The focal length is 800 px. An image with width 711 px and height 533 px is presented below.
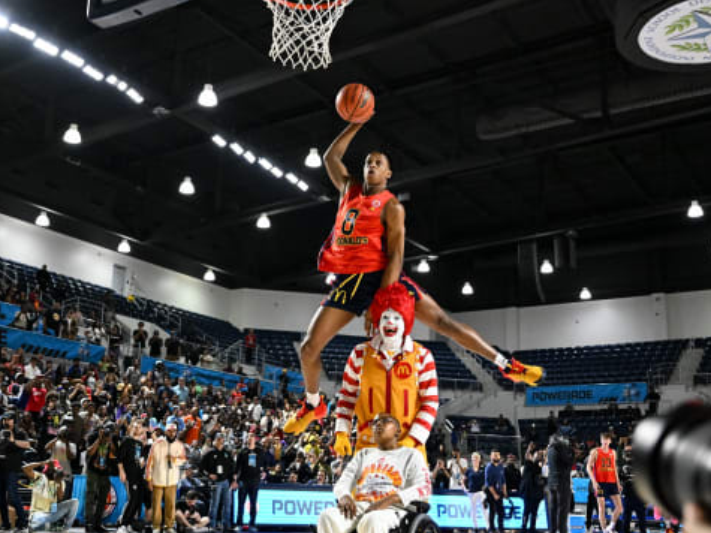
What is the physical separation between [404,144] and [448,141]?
3.58 feet

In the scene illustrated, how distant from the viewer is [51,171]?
72.6 feet

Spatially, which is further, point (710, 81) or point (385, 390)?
point (710, 81)

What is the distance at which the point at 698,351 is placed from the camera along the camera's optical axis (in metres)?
27.2

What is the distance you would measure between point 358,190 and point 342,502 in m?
1.99

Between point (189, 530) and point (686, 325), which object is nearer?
point (189, 530)

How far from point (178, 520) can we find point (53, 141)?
28.8ft

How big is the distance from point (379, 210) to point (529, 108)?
1183 centimetres

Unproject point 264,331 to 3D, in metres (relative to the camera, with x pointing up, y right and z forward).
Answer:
(-2.41, -3.37, 29.29)

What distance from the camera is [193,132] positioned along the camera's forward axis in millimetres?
20259

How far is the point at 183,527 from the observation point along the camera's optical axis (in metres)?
12.5

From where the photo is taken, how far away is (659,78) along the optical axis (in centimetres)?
1474

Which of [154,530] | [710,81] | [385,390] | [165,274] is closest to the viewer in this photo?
[385,390]

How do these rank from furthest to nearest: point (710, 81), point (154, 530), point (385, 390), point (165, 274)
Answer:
point (165, 274) > point (710, 81) > point (154, 530) > point (385, 390)

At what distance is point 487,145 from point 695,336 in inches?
513

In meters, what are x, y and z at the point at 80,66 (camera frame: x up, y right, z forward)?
(3.50, -4.83, 14.04)

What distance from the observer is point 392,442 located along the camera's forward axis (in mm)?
4804

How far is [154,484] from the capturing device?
1180 cm

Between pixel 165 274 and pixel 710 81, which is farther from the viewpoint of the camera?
pixel 165 274

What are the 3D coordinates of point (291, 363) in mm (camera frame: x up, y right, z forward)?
(-3414, -2275, 28023)

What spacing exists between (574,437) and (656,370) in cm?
469

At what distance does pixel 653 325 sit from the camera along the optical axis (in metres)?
28.9

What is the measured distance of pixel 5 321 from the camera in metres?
17.6
